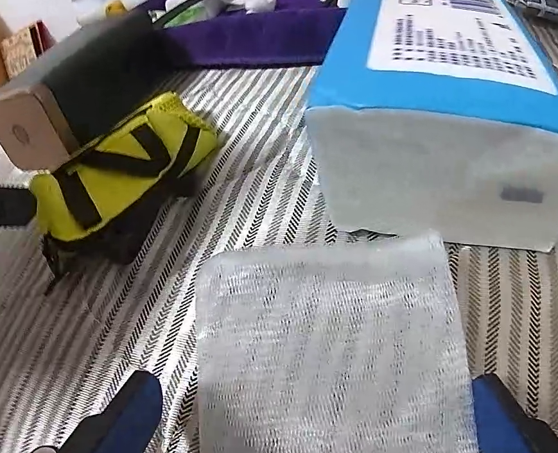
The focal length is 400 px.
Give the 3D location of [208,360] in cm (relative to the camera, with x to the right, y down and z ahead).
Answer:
(-2.5, 4.6, 12.9)

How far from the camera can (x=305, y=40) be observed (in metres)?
0.24

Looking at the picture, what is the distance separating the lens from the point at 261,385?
0.12 meters

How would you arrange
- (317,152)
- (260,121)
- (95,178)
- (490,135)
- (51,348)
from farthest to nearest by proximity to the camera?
(260,121) > (95,178) > (51,348) > (317,152) > (490,135)

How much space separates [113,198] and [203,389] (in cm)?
10.5

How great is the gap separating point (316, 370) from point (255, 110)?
159 mm

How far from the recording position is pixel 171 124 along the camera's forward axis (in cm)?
19.6

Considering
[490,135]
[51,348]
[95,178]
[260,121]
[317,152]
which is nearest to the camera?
[490,135]

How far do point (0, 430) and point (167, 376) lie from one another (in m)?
0.09

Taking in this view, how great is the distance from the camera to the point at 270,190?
0.18m

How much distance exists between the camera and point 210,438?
111 millimetres

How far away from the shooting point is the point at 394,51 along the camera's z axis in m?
0.12

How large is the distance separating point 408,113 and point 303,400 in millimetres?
91

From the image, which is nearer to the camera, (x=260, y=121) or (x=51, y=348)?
(x=51, y=348)

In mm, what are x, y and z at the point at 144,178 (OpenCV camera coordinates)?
(-66, -24, 185)

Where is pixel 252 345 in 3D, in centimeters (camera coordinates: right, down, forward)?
(-1.0, 4.0, 13.0)

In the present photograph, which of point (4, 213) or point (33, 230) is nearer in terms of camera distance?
point (4, 213)

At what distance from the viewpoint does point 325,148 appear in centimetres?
12.0

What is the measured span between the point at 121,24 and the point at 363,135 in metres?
0.22

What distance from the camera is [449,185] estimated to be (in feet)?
0.38

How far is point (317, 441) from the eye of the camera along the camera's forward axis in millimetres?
105

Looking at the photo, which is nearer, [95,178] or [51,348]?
[51,348]

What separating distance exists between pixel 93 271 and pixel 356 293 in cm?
11.8
